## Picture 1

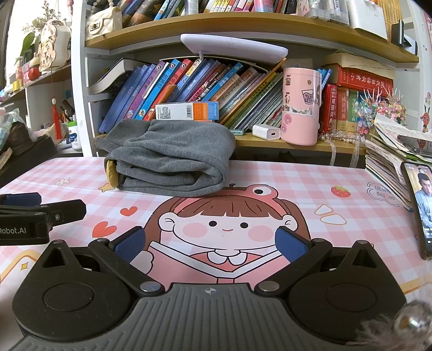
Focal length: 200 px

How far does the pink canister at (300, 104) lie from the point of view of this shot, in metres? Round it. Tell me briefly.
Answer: Maybe 0.36 meters.
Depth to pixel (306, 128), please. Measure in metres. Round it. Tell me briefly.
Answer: Estimated at 0.37 meters.
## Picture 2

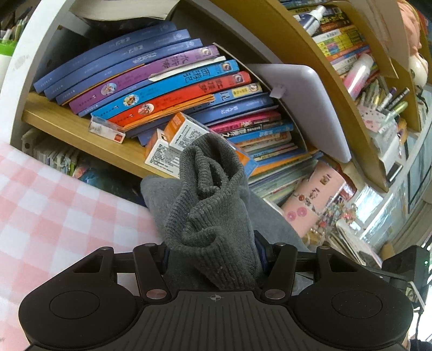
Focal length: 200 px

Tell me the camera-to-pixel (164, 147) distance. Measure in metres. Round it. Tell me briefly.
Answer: It's roughly 0.25 meters from the lens.
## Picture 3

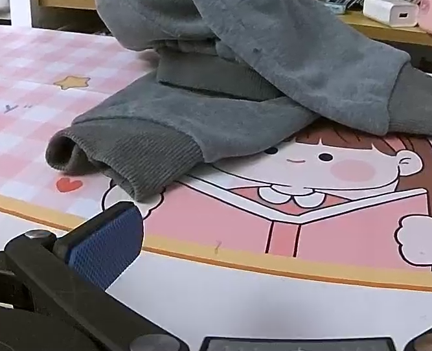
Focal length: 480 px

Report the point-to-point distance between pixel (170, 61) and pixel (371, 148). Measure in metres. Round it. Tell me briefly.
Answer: Estimated: 0.18 meters.
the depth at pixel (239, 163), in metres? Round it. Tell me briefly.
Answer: That's 0.31 meters.
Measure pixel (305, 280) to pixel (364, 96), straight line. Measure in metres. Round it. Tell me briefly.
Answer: My estimate is 0.17 meters.
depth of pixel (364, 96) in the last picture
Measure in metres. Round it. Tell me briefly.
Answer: It's roughly 0.34 meters from the lens.
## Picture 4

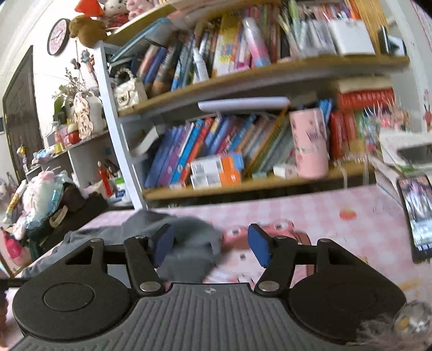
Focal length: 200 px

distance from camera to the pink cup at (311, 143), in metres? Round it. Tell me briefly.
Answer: Its depth is about 0.42 meters.
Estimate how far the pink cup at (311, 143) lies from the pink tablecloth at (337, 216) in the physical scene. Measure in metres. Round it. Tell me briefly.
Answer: 0.18 meters or so.
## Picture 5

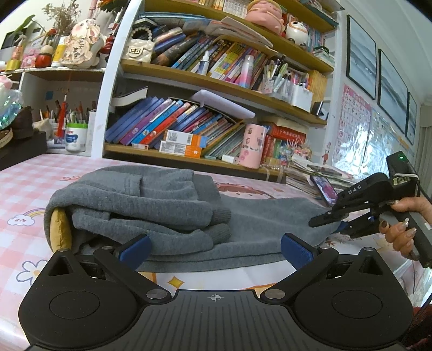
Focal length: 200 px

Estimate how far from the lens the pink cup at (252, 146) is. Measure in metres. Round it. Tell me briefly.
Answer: Looks like 0.72 meters.
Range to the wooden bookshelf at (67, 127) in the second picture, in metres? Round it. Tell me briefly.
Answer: The depth is 0.20 meters.
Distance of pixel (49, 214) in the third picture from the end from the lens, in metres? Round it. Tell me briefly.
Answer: Approximately 0.26 meters.
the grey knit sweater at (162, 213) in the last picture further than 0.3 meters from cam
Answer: No.
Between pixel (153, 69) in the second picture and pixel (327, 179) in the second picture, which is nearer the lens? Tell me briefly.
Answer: Pixel (153, 69) in the second picture is closest.
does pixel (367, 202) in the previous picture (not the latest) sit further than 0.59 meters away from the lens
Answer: No.
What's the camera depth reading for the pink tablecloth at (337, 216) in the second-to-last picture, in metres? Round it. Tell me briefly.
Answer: 0.33 meters or so.
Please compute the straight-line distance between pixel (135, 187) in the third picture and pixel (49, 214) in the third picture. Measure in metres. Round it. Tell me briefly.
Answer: Close to 0.05 meters.
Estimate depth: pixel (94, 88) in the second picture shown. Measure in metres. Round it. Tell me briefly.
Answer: Somewhere near 0.22 meters.
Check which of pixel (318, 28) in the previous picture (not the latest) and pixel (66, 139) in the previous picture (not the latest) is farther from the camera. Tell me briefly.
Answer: Pixel (66, 139) in the previous picture (not the latest) lies farther out.
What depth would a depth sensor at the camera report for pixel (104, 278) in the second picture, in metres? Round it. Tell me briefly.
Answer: Maybe 0.06 meters.
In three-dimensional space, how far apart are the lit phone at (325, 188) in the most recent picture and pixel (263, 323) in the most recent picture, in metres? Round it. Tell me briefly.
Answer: I'd say 0.64 meters.
